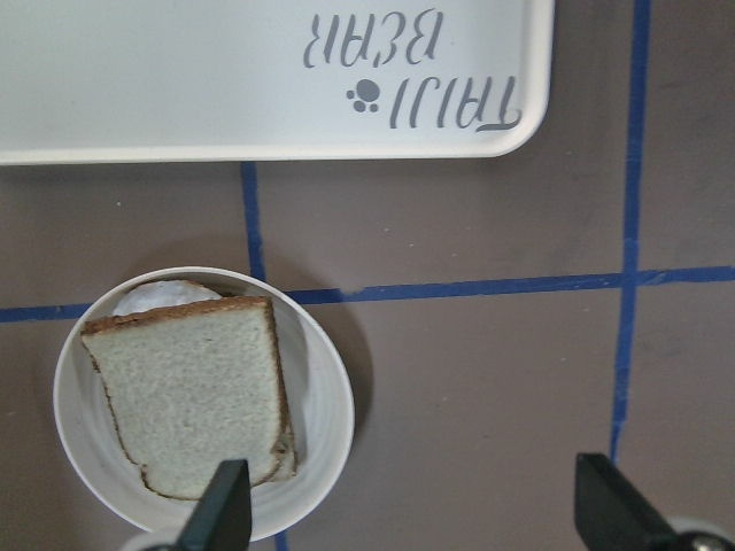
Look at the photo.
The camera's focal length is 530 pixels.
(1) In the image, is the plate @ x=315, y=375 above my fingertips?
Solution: yes
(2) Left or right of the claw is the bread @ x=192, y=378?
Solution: left
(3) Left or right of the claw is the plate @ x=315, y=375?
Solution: left
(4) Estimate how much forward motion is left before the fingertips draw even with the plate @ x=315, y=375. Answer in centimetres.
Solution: about 20.6 centimetres
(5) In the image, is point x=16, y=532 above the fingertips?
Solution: no
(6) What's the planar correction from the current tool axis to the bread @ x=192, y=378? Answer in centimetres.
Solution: left by 12.3 centimetres and down by 2.1 centimetres
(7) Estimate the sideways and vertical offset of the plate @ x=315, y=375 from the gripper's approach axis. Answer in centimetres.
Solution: left by 5.1 centimetres and down by 3.0 centimetres
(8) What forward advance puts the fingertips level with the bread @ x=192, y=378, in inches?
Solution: about 6.7 inches
